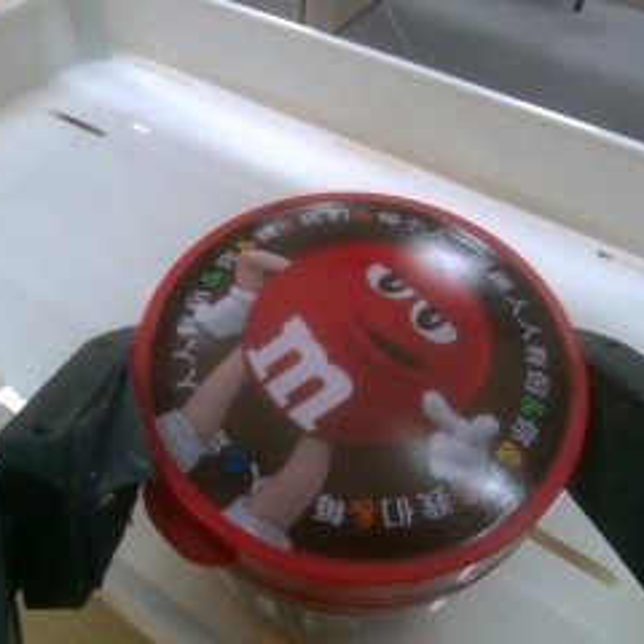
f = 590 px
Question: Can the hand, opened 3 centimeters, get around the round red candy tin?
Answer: no

